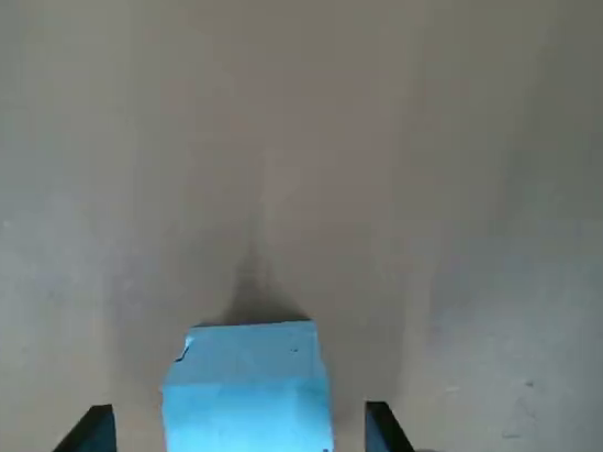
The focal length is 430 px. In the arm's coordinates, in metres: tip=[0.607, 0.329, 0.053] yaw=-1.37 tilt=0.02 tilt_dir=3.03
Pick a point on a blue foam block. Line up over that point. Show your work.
Blue foam block: pixel (249, 432)
Where the gripper would land: (243, 406)
Error right in the picture ≈ 0.002 m
Error up in the picture ≈ -0.004 m
Picture right, in the arm's axes = (cos(yaw), sin(yaw)) = (cos(-1.37), sin(-1.37)) = (0.199, -0.980)
Picture up, in the arm's axes = (-sin(yaw), cos(yaw)) = (0.980, 0.199)
Move = error right × picture right + error up × picture up = 0.002 × (0.199, -0.980) + (-0.004) × (0.980, 0.199) = (-0.004, -0.003) m
Goal = tip + move = (0.607, 0.329) + (-0.004, -0.003) = (0.603, 0.326) m
Length of the move = √((-0.004)² + (-0.003)²) = 0.005 m
Lined up before the move (within 0.02 m)? 0.005 < 0.02, so yes
